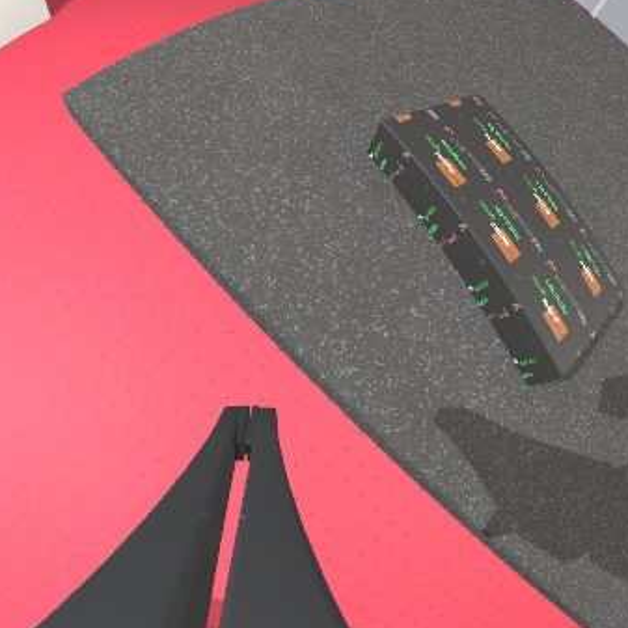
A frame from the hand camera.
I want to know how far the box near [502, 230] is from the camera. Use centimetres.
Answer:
Approximately 21.3 centimeters.
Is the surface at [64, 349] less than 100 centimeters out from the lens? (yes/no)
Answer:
Yes.
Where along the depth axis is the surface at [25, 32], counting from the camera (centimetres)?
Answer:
Approximately 97.8 centimeters.
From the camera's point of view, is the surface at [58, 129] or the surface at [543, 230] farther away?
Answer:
The surface at [58, 129].
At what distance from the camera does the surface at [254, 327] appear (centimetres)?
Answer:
Approximately 82.7 centimeters.
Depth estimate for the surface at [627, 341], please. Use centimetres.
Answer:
Approximately 25.6 centimeters.
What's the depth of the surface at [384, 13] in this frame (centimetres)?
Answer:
Approximately 32.7 centimeters.
